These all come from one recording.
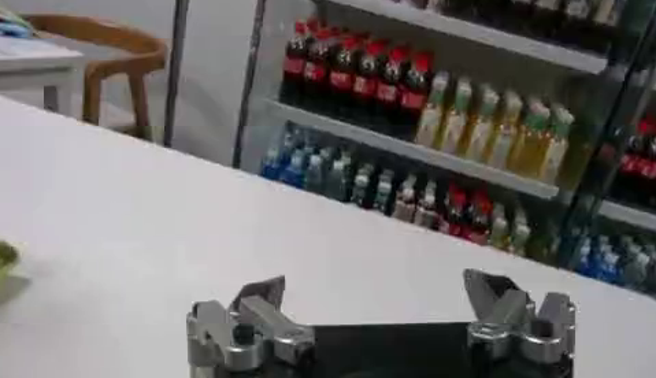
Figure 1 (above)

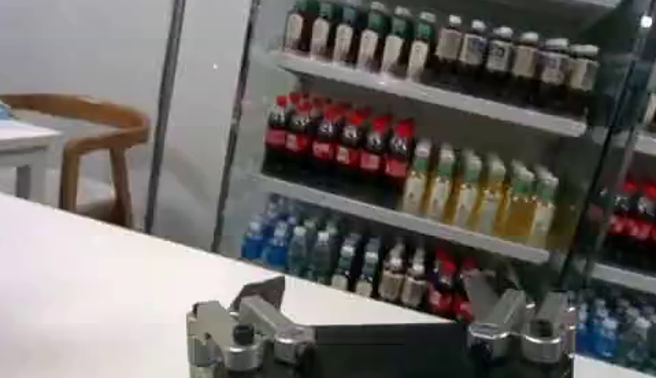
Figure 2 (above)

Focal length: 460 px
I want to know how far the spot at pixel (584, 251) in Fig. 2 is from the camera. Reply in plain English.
Maybe 3.6 feet.

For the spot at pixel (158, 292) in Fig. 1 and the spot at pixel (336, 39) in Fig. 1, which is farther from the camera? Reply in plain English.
It's the spot at pixel (336, 39) in Fig. 1.

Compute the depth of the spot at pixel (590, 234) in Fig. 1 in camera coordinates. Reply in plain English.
Approximately 4.6 feet.

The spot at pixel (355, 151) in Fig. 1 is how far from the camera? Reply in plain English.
Looks like 5.1 feet.

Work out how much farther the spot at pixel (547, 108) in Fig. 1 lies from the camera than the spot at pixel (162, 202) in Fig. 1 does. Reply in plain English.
I'd say 2.3 feet.

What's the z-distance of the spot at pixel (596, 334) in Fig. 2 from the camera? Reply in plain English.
Somewhere near 4.0 feet.

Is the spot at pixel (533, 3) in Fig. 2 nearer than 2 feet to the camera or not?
Nope

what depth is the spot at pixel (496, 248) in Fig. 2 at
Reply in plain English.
About 4.0 feet from the camera.

